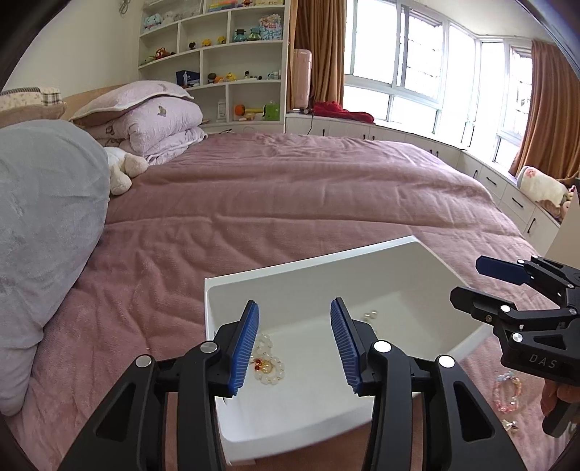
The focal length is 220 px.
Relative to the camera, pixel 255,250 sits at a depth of 41 cm.
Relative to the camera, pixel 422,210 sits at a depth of 52 cm.
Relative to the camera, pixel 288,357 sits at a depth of 26 cm.
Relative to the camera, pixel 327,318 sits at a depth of 30 cm.
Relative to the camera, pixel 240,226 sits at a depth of 46 cm.
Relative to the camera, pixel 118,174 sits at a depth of 56 cm.
